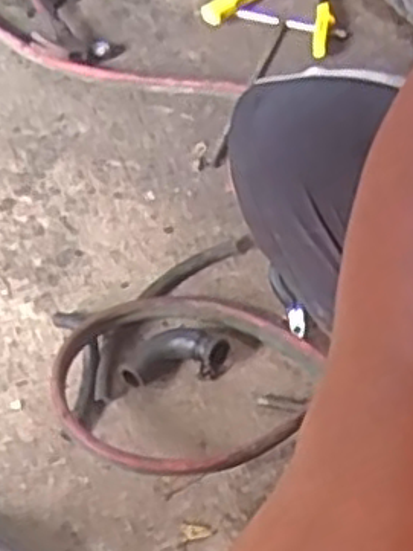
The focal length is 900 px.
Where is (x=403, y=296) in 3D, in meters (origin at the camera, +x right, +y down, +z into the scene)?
(0.074, 0.008, 0.334)

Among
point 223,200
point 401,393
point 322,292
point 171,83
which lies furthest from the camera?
point 171,83

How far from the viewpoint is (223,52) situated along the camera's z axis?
4.392 feet

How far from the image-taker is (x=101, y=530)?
36.09 inches

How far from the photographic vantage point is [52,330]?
1.058 metres

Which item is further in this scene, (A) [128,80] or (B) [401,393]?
(A) [128,80]

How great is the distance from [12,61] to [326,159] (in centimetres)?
87.8

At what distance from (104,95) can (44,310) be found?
362 mm

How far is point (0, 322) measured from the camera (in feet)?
3.516

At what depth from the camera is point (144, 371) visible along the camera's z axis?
0.998m

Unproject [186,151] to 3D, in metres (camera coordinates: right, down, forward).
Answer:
(-0.024, -0.162, 1.213)

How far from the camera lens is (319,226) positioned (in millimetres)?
559

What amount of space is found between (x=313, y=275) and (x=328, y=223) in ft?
0.118

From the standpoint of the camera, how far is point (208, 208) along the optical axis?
115.7 centimetres

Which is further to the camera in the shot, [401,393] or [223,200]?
[223,200]

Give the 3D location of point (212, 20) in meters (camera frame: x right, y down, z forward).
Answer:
(0.012, -0.378, 1.373)

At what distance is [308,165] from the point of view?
0.558 meters

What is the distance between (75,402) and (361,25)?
0.726 m

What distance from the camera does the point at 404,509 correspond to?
279 millimetres

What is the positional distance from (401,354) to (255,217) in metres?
0.289

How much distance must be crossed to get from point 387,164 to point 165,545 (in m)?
0.610

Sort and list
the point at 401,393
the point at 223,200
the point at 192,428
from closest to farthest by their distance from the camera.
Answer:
1. the point at 401,393
2. the point at 192,428
3. the point at 223,200

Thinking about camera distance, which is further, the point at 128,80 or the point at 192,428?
the point at 128,80
